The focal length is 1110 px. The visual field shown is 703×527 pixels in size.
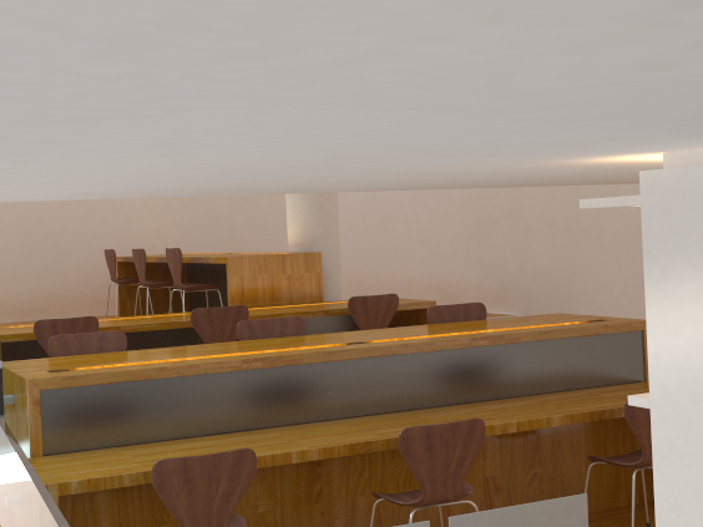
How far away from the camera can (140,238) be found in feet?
37.8

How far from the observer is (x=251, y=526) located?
187 inches

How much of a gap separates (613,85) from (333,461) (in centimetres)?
420

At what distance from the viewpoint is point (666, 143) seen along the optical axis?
1.58m

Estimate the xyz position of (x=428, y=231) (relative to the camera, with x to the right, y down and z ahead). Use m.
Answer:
(0.72, -0.31, 10.45)

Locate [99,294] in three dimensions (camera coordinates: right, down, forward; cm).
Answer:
(-261, 32, 1133)

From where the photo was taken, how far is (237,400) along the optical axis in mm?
4770

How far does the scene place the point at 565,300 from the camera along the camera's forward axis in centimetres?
868

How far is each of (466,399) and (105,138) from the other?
14.3 feet

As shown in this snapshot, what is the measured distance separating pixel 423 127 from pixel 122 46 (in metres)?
0.59

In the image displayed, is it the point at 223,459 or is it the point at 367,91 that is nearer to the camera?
the point at 367,91

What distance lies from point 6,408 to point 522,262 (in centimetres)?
527

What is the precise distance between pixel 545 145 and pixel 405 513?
384cm

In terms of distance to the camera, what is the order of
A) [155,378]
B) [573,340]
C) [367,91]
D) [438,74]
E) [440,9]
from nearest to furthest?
[440,9], [438,74], [367,91], [155,378], [573,340]

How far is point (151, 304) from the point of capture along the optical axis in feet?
34.3

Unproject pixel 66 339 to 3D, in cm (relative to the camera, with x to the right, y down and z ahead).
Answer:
(-138, 37, 531)

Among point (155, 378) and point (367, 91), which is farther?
point (155, 378)

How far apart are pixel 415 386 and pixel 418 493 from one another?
2.43 feet

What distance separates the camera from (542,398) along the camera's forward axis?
211 inches

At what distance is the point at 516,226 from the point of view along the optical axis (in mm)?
9192

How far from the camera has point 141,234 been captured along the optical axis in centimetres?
1153

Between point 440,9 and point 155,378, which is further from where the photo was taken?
point 155,378

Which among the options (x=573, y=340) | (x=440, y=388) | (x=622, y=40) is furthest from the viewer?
(x=573, y=340)
